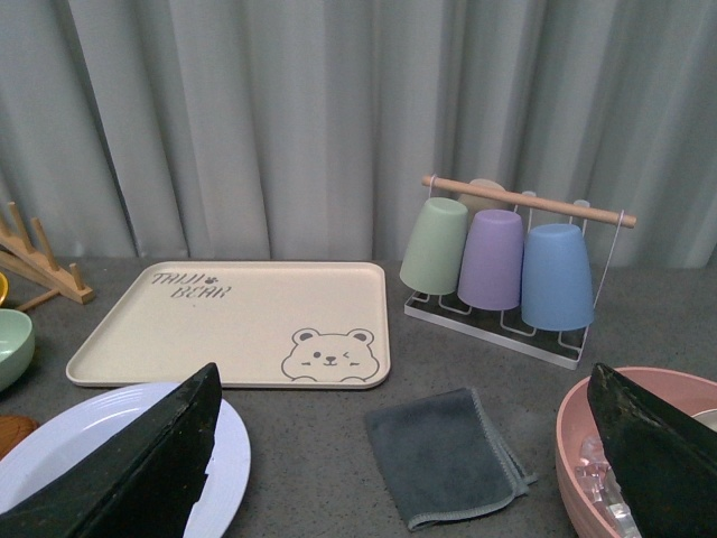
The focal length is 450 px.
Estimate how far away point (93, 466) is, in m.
0.065
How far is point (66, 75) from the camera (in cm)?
61.8
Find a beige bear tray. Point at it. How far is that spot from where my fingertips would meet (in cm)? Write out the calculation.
Where the fingertips would meet: at (394, 374), depth ~ 10.0 cm
Beige bear tray: at (280, 324), depth ~ 60.6 cm
Forward = object depth - fingertip depth = 60.6 - 10.0 = 50.6 cm
Right of the fingertips ~ -11.5 cm
Down from the fingertips ~ 4.5 cm
Distance = sqrt(forward**2 + right**2 + down**2) = sqrt(50.6**2 + (-11.5)**2 + 4.5**2) = 52.1 cm
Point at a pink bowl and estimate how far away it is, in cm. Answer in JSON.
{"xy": [690, 392], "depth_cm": 38.6}
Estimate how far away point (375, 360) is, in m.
0.540
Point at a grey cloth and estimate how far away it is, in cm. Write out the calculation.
Location: (449, 467)
Opposite edges: (383, 478), (501, 438)
Size in pixels = sqrt((501 - 383)**2 + (478 - 438)**2) = 125 px
Physical size ~ 12.3 cm
Depth = focal length * physical size / size in pixels = 450 * 12.3 / 125 = 44.3 cm
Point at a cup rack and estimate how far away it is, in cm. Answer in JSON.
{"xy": [504, 330], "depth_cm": 58.6}
